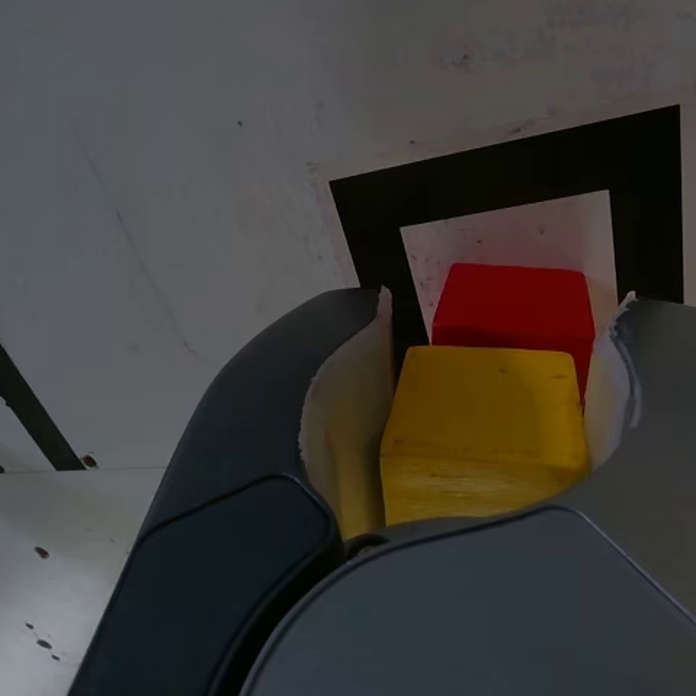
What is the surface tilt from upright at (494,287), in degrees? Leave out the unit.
0
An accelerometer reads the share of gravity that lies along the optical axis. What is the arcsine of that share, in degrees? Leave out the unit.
54
